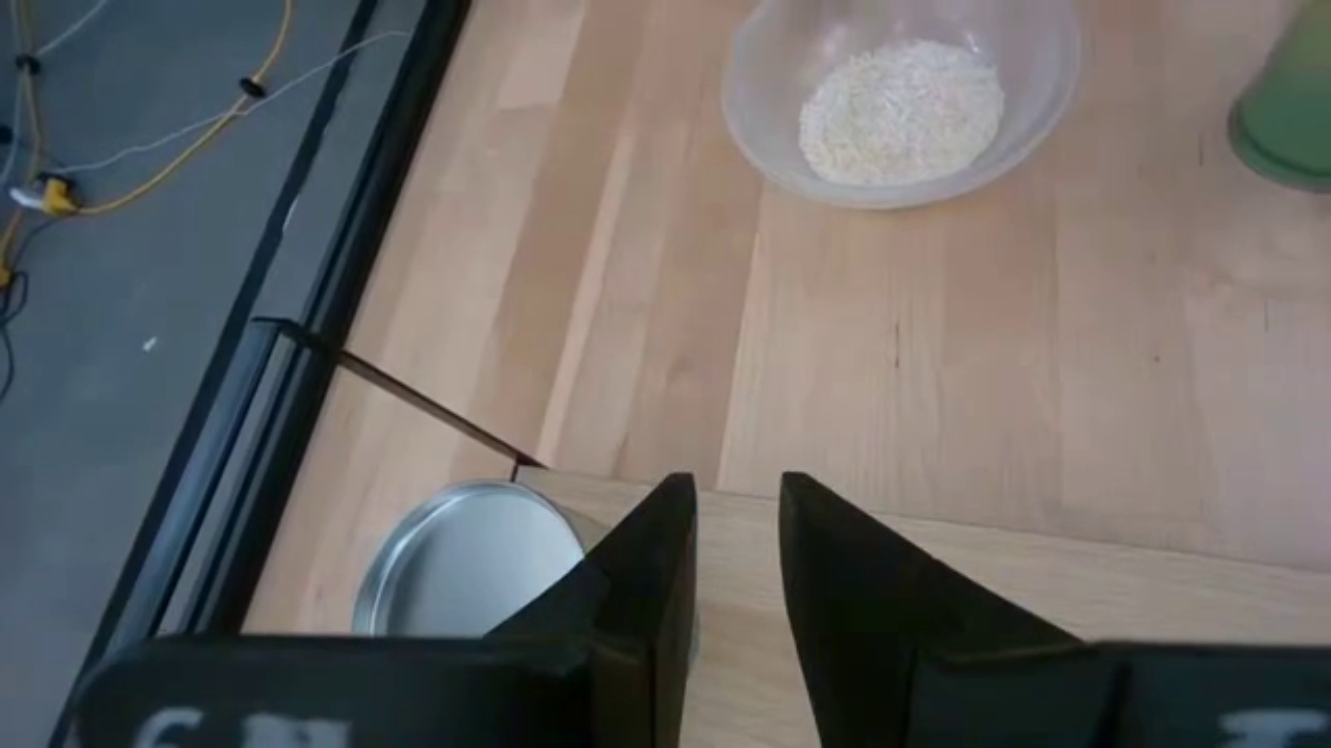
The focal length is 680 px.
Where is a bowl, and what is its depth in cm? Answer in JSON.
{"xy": [801, 34], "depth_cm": 35.2}
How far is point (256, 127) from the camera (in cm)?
208.7
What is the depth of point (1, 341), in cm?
204.1
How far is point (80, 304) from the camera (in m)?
2.006
